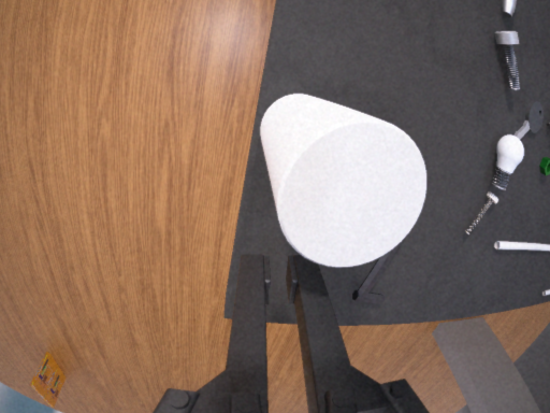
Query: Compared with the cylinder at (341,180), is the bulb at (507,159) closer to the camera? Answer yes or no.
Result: No.
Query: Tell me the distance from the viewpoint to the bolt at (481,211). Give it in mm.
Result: 151 mm.
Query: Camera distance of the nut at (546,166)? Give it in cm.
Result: 13.8 cm.
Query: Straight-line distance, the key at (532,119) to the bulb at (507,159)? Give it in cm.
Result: 4.9 cm.
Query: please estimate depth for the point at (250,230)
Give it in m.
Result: 0.145 m.
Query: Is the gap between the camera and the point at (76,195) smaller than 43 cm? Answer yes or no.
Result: No.
